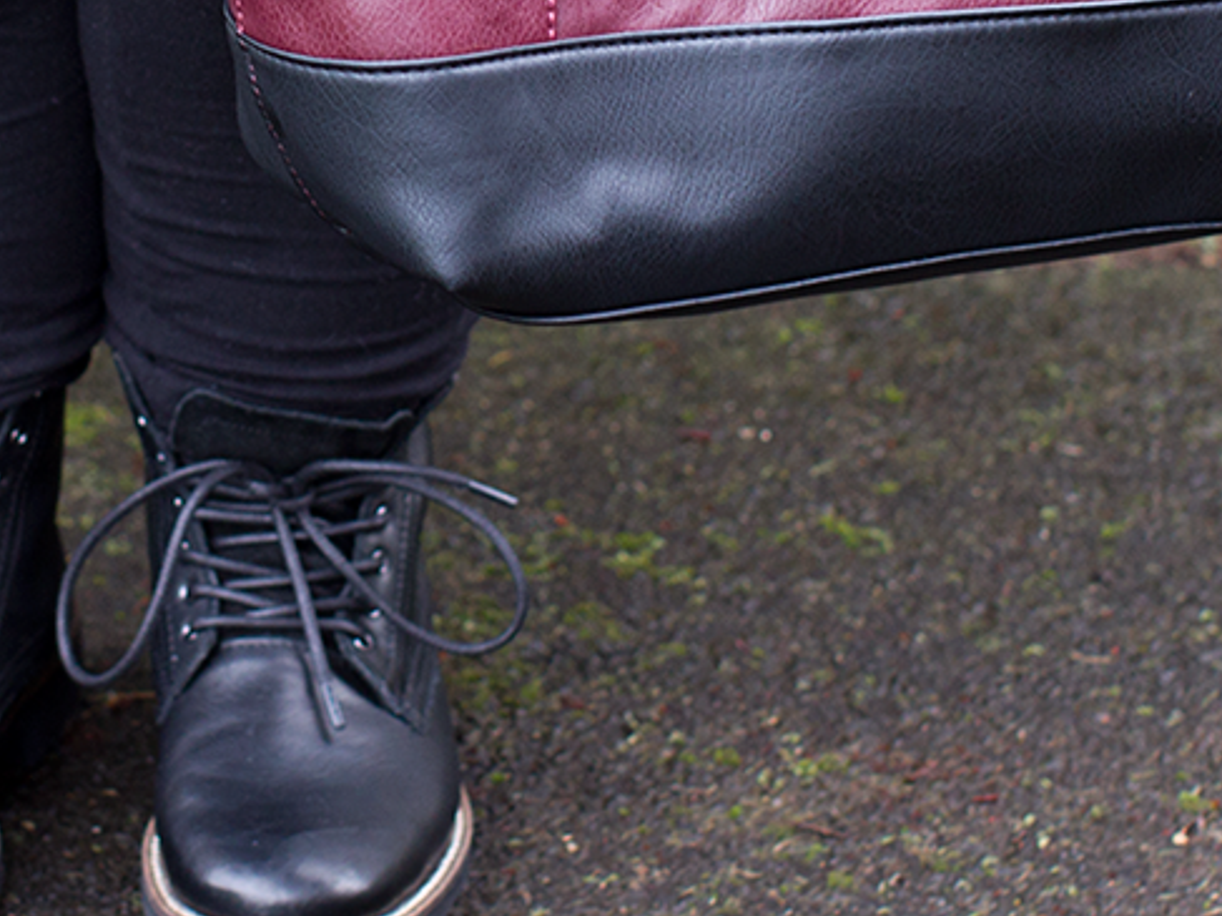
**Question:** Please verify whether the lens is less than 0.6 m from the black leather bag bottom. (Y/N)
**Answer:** N.

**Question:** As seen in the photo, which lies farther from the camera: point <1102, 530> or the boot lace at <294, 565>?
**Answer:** Point <1102, 530>.

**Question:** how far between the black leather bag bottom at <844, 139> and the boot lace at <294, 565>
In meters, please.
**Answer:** About 0.285 m.

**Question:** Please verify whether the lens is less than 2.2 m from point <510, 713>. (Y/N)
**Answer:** Y.

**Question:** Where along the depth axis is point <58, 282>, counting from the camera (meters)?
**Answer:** About 1.136 m.

